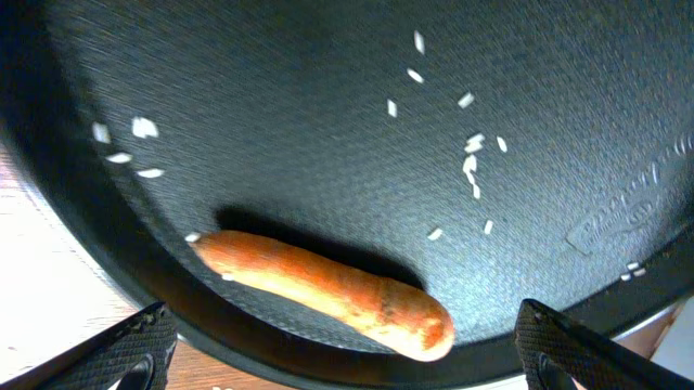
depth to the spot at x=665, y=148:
17.6cm
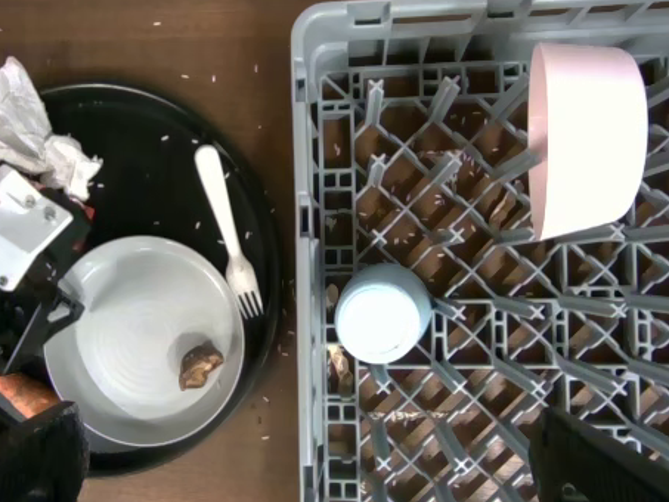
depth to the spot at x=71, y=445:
8.6cm
